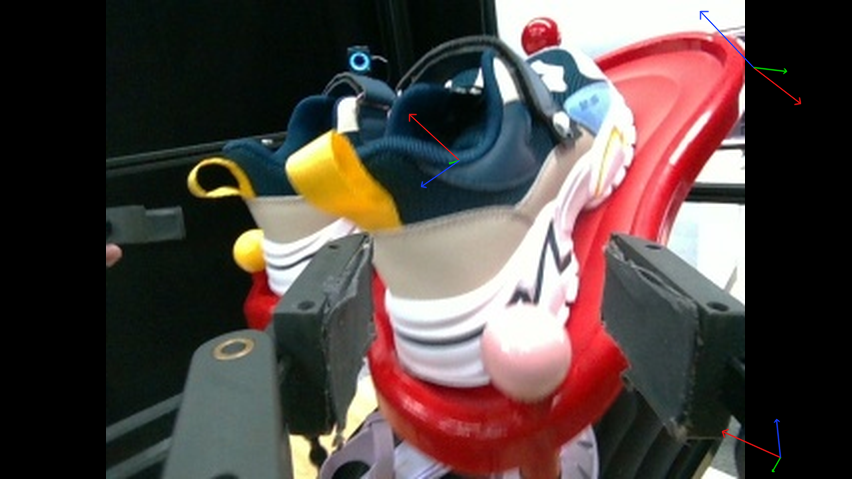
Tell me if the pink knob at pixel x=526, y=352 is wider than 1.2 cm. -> yes
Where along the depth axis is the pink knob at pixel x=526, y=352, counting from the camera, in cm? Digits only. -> 13.8
